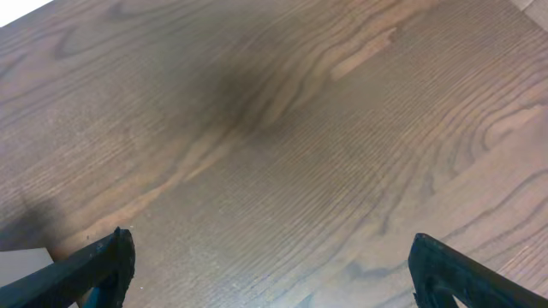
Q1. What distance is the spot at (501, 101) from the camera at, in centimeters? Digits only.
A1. 34.7

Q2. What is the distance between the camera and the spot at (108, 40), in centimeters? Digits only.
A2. 38.5

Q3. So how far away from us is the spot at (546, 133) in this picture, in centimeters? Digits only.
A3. 33.5

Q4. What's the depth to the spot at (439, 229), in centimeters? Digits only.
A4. 30.7

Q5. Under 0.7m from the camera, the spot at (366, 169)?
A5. yes

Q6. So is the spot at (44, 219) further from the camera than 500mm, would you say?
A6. no

